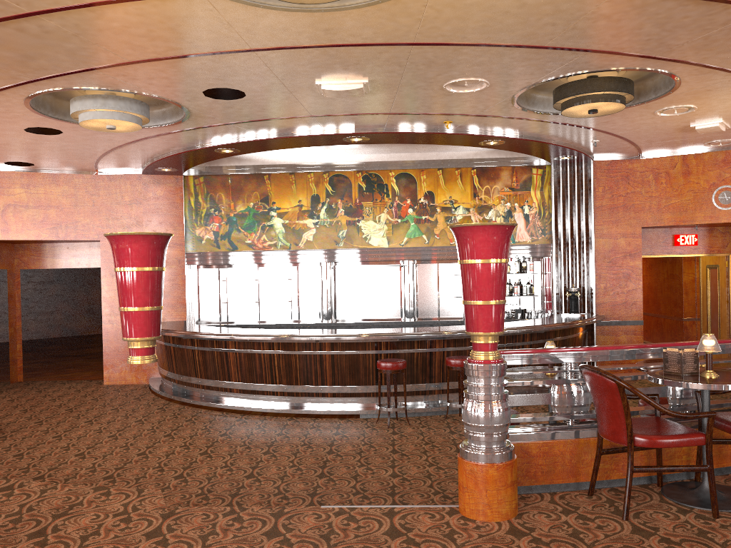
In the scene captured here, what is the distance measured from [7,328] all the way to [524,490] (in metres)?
19.8

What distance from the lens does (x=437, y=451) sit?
626 centimetres

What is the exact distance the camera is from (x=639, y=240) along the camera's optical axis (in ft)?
33.8

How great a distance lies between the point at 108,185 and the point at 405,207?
504cm

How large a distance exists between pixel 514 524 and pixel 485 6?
3.37 m

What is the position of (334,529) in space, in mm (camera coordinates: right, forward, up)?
(-166, 3377, -1318)

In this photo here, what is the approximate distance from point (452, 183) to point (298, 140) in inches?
133

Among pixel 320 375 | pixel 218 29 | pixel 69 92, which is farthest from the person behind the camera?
pixel 320 375

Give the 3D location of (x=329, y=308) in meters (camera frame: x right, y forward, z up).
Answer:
(-0.62, 10.86, -0.44)

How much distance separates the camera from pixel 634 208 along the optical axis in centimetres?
1031

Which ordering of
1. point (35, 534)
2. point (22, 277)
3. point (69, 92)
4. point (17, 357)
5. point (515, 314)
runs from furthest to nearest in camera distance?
point (22, 277) → point (17, 357) → point (515, 314) → point (69, 92) → point (35, 534)

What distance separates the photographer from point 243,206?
429 inches

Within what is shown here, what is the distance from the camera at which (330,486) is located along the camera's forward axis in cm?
527

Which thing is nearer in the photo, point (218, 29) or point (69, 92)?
point (218, 29)

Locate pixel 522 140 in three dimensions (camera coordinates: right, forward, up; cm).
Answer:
(213, 856, 193)

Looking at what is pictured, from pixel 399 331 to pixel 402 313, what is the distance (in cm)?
296

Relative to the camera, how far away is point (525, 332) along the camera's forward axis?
8.45 meters

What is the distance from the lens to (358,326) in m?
10.6

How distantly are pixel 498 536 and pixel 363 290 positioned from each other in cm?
790

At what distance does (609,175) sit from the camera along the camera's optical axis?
1032cm

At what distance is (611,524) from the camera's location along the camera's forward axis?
336 cm

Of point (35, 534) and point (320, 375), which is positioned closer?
point (35, 534)

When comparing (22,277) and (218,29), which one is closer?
(218,29)
